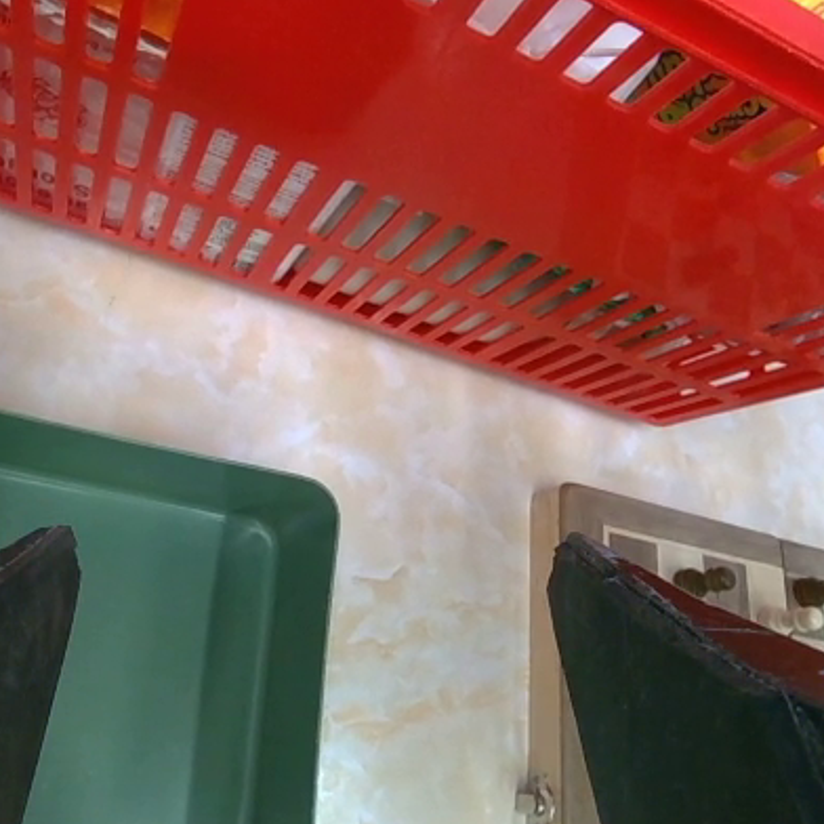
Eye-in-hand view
To get the green tray seen at <173, 795> over to the red basket seen at <337, 131>, would it have to go right or left in the image? right
If we drive the gripper forward 0.08 m, do the fingertips stop short of the point where they'd be even with the red basket seen at <337, 131>? Reply YES or NO. YES
Moving the green tray seen at <173, 795> toward the red basket seen at <337, 131>: up or down, as seen in the picture? up
